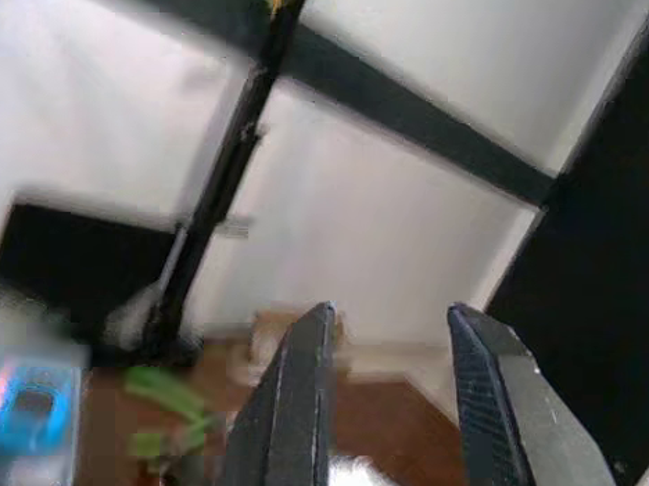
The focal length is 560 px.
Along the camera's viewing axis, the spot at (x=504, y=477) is 7.3 centimetres out.
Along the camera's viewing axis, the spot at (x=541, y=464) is 6.9 centimetres out.
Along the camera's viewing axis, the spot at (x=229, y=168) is 134.1 centimetres out.
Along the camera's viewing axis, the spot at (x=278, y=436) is 7.3 centimetres out.
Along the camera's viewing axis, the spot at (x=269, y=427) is 7.5 centimetres out.
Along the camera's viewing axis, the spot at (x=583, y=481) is 6.8 centimetres out.
